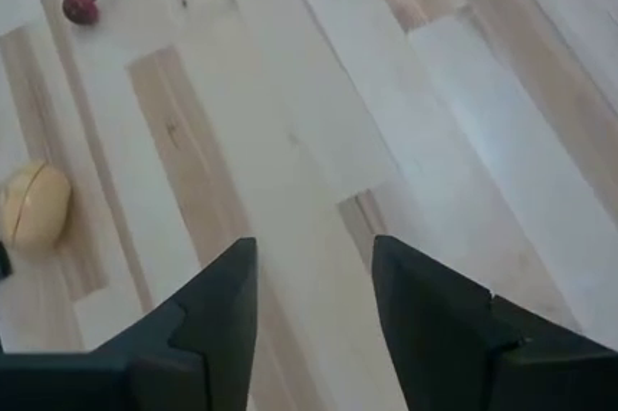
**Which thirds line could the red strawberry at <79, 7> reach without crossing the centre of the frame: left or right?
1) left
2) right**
1

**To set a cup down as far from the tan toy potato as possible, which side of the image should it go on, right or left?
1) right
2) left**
1

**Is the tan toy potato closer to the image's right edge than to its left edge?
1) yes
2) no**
2

